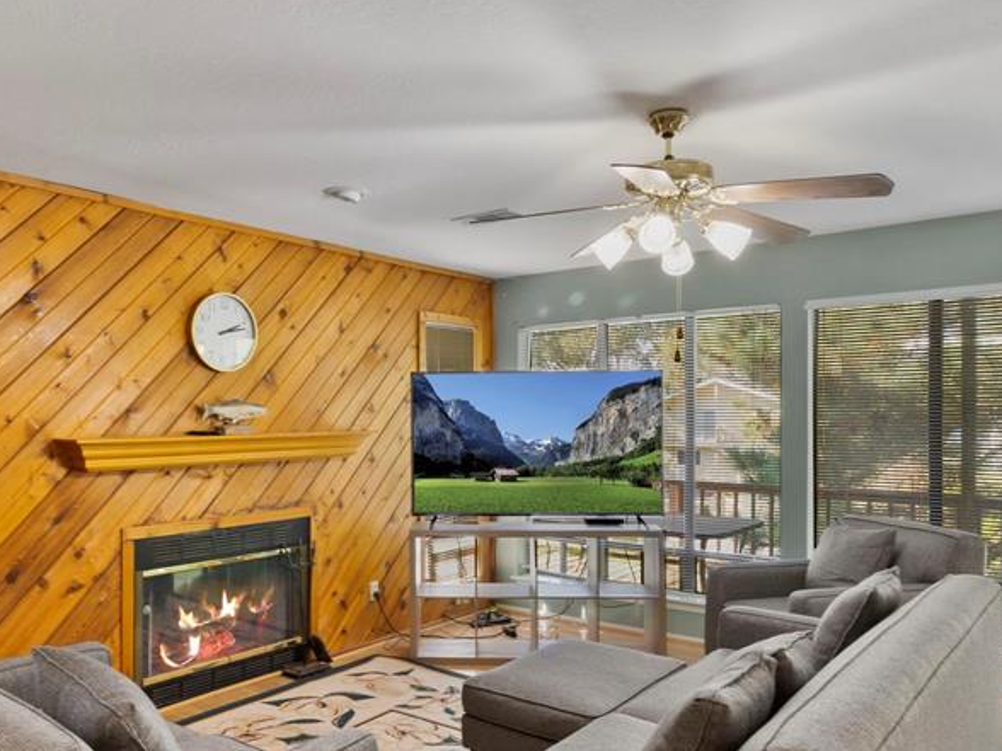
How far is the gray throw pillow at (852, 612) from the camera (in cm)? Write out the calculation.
Edge pixels: (811, 646), (900, 576)
True size ≈ 31.3 cm
Size in the image = √((900 - 811)² + (646 - 576)²) = 113 px
Focal length ≈ 840 px
Distance = focal length · true size / size in the image = 840 · 31.3 / 113 = 232.7 cm
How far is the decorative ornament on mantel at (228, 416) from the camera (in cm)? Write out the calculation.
Edge pixels: (201, 421), (266, 408)
True size ≈ 32.9 cm
Size in the image = √((266 - 201)² + (421 - 408)²) = 66 px
Distance = focal length · true size / size in the image = 840 · 32.9 / 66 = 418.7 cm
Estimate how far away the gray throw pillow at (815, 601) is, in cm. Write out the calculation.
Edge pixels: (788, 598), (846, 590)
True size ≈ 26.3 cm
Size in the image = √((846 - 788)² + (598 - 590)²) = 59 px
Distance = focal length · true size / size in the image = 840 · 26.3 / 59 = 374.4 cm
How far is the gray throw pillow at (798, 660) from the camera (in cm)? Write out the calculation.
Edge pixels: (779, 694), (826, 658)
True size ≈ 13.8 cm
Size in the image = √((826 - 779)² + (694 - 658)²) = 59 px
Distance = focal length · true size / size in the image = 840 · 13.8 / 59 = 196.5 cm
